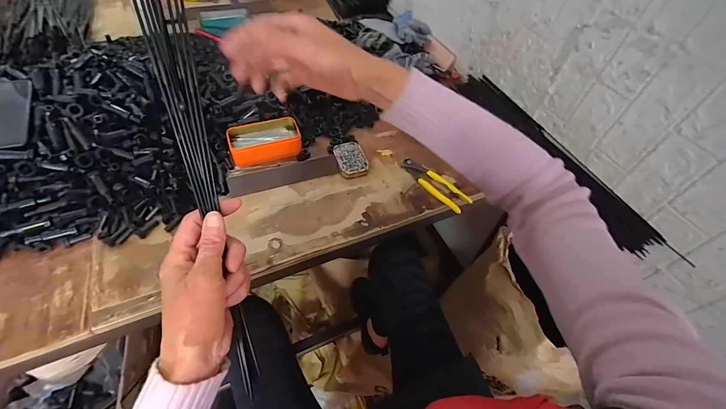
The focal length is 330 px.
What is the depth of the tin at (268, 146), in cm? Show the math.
Edges: (229, 150), (301, 136)
Actual span across the view ≈ 15.7 cm
Span in the image = √((301 − 229)² + (150 − 136)²) = 73 px
Distance = focal length × actual span ÷ span in the image = 330 × 15.7 ÷ 73 = 71.0 cm
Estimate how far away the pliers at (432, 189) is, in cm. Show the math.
Edges: (400, 162), (461, 210)
Actual span across the view ≈ 16.1 cm
Span in the image = √((461 − 400)² + (210 − 162)²) = 78 px
Distance = focal length × actual span ÷ span in the image = 330 × 16.1 ÷ 78 = 68.1 cm
